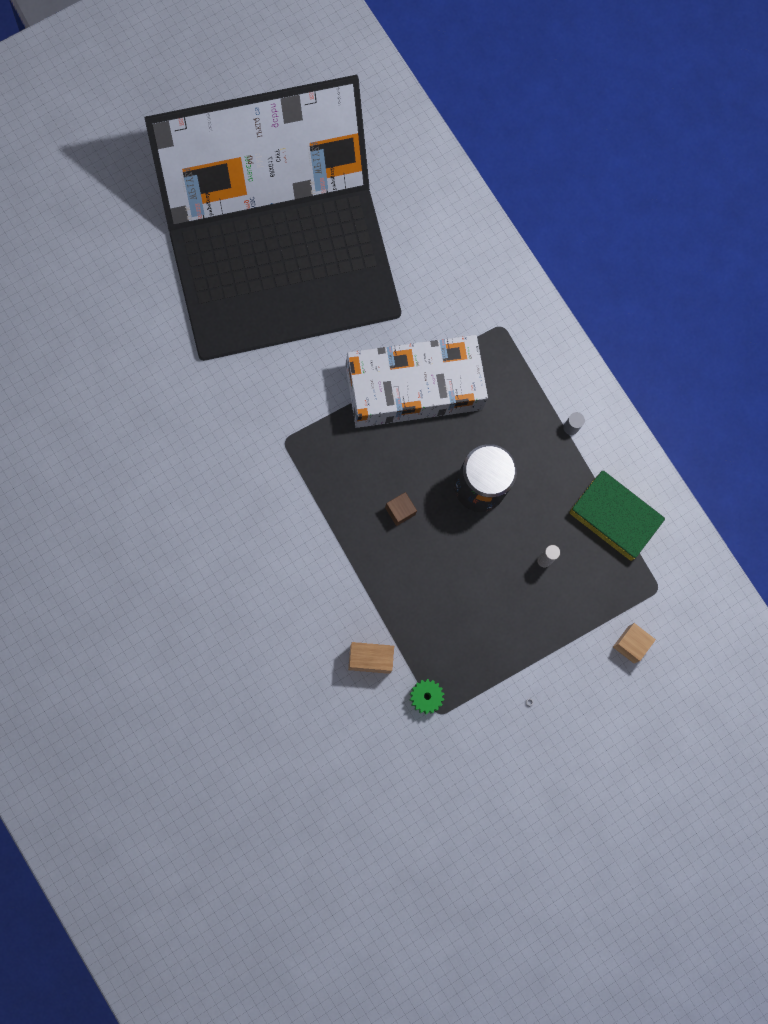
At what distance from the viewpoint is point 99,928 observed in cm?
202.8

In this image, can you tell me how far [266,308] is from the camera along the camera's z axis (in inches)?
86.61

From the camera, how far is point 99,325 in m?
2.190

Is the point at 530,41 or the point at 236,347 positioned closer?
the point at 236,347

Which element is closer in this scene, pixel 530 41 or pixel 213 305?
pixel 213 305

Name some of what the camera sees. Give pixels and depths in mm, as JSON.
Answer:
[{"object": "can", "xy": [485, 478], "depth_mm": 2071}]

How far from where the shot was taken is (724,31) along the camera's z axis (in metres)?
3.250

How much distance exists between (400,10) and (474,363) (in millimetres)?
1355

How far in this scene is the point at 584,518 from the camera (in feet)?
7.064

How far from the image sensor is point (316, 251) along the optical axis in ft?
7.287

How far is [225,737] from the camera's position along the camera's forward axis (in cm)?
208.8

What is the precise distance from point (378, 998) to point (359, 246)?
3.453ft

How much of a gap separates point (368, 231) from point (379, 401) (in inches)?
10.90

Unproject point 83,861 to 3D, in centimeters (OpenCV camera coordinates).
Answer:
(-40.1, 46.7, 204.3)

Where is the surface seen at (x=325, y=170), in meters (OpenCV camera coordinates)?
(-0.084, -0.493, 2.206)

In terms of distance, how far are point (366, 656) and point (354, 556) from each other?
15.2cm

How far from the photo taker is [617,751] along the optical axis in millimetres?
2122
